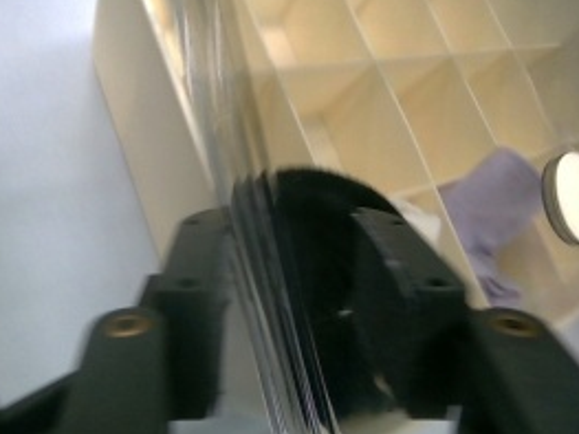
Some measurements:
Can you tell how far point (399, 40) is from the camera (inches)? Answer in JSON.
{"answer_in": 11.3}
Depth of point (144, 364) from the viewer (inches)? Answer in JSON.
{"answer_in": 2.3}
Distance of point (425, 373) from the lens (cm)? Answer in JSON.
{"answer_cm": 7.6}
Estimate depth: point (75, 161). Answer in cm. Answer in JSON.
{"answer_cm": 18.4}
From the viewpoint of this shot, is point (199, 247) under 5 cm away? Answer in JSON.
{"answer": false}
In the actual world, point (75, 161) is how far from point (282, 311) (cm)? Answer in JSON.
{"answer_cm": 12.7}
